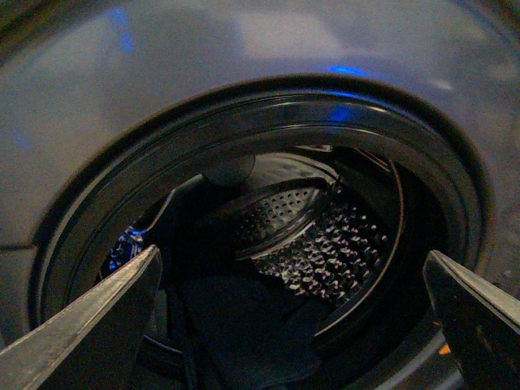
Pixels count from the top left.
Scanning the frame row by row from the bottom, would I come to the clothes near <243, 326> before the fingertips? yes
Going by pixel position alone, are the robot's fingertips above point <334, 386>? yes
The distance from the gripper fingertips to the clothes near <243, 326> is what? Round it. 41 centimeters
